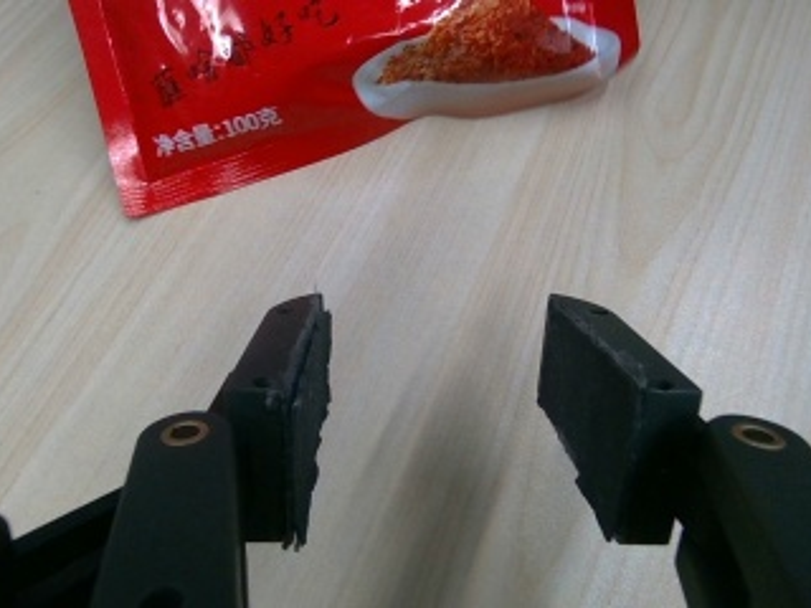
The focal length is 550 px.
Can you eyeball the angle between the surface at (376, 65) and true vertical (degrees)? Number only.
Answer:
35
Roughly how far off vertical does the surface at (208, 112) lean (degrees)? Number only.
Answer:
55
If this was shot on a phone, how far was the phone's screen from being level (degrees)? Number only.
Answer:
23
